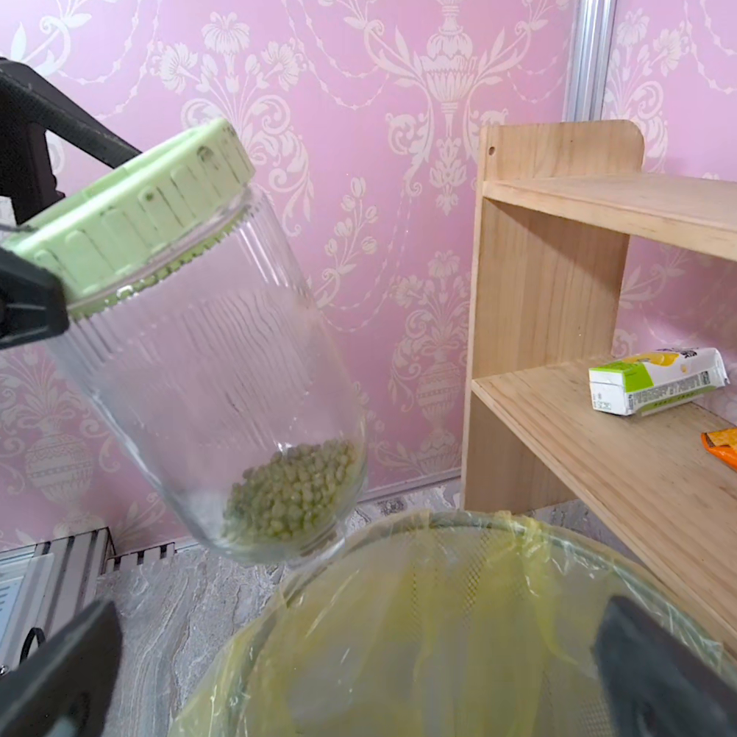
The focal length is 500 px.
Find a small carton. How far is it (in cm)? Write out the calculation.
Pixel: (657, 379)
Edge pixels: (591, 396), (723, 364)
Apparent size = sqrt((723 - 591)^2 + (396 - 364)^2) = 136 px
True size ≈ 14.8 cm
Distance from the camera = focal length * true size / apparent size = 500 * 14.8 / 136 = 54.4 cm
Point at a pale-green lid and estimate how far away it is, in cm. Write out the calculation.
Pixel: (108, 229)
Edge pixels: (54, 273), (233, 130)
Apparent size = sqrt((233 - 54)^2 + (273 - 130)^2) = 229 px
True size ≈ 5.7 cm
Distance from the camera = focal length * true size / apparent size = 500 * 5.7 / 229 = 12.4 cm
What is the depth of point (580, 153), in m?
0.54
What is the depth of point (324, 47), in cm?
59.1
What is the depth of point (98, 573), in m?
0.64
